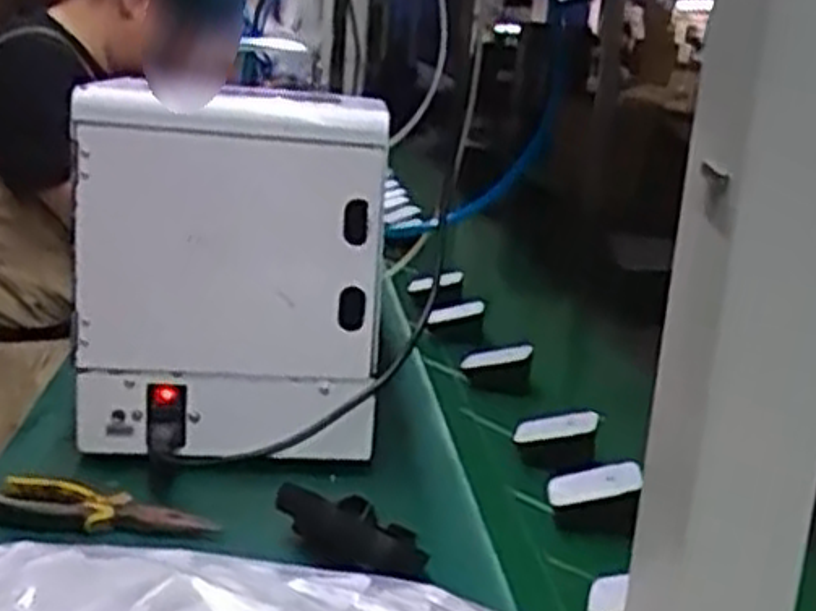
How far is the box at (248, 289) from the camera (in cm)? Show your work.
Edges: (229, 86), (229, 454)
Actual size ≈ 27.6 cm
Size in pixels = 454 - 86 = 368 px
Focal length ≈ 1050 px
Distance = focal length * actual size / size in pixels = 1050 * 27.6 / 368 = 78.8 cm
